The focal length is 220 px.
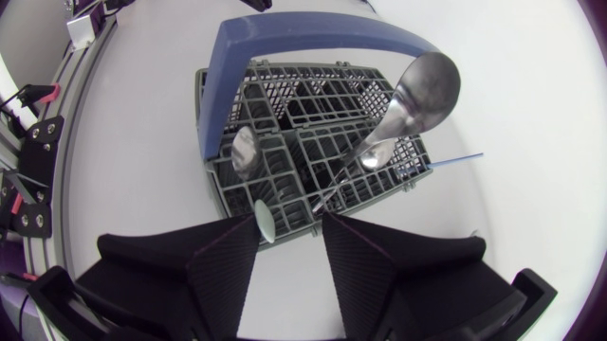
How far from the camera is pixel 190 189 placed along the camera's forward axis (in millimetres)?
230

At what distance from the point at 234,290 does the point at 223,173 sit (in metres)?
0.077

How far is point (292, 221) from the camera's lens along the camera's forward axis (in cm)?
14.0

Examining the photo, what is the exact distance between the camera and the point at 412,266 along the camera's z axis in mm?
47

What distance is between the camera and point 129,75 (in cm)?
25.5

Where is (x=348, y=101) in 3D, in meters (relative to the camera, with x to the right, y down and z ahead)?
(0.052, -0.056, 0.199)

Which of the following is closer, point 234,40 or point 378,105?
point 234,40

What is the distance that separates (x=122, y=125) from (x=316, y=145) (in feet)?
0.861

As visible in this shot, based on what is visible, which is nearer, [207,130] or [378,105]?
[207,130]

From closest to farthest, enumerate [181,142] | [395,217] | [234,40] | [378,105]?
[234,40] → [378,105] → [181,142] → [395,217]

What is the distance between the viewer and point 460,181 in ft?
1.415

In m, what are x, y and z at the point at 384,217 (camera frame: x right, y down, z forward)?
(0.139, 0.089, 0.305)

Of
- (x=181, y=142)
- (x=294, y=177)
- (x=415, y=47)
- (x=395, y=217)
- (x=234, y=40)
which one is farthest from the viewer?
(x=395, y=217)

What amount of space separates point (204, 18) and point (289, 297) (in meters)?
0.525

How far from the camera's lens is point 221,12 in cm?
38.7

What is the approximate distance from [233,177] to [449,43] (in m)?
0.751

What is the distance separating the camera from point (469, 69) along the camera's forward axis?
1.477ft

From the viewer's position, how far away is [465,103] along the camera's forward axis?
491mm

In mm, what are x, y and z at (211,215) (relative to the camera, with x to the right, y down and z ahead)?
(-94, 64, 228)

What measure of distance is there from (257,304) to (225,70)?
23.5cm

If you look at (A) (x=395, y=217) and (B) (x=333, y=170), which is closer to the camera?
(B) (x=333, y=170)

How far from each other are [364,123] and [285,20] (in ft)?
0.467

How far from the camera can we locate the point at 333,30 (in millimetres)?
76
